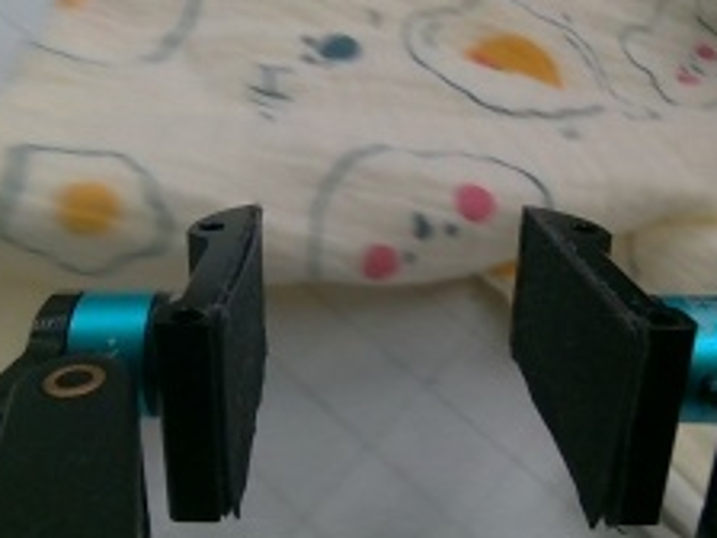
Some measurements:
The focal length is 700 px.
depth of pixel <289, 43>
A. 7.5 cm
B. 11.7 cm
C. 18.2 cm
C.

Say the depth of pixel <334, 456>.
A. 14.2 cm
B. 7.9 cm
A.

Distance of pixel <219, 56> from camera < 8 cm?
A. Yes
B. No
B.

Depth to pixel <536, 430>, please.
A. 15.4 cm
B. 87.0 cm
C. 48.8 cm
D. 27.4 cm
A.

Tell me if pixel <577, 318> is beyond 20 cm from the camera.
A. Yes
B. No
B.

